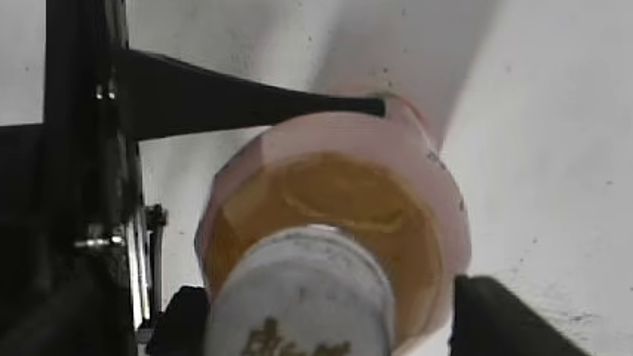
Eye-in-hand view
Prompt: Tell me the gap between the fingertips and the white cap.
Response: 0.4 inches

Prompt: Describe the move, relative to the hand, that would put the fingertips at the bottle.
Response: Right: 0.4 inches, up: 0.5 inches, forward: 0.2 inches

